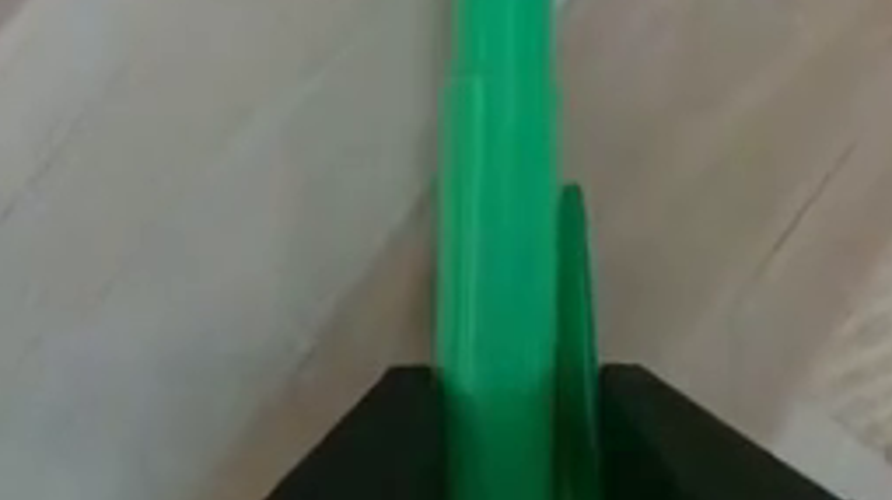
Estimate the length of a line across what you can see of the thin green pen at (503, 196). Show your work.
Real size ≈ 1.4 cm
Opposite edges: (435, 196), (582, 198)
Size in the image = √((582 - 435)² + (198 - 196)²) = 147 px
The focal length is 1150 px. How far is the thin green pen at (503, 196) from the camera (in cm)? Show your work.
Distance = focal length · real size / size in the image = 1150 · 1.4 / 147 = 11.0 cm
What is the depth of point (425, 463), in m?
0.085
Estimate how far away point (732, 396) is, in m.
0.110
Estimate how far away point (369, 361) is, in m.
0.106
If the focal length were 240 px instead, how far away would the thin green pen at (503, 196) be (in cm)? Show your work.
Distance = focal length · real size / size in the image = 240 · 1.4 / 147 = 2.3 cm
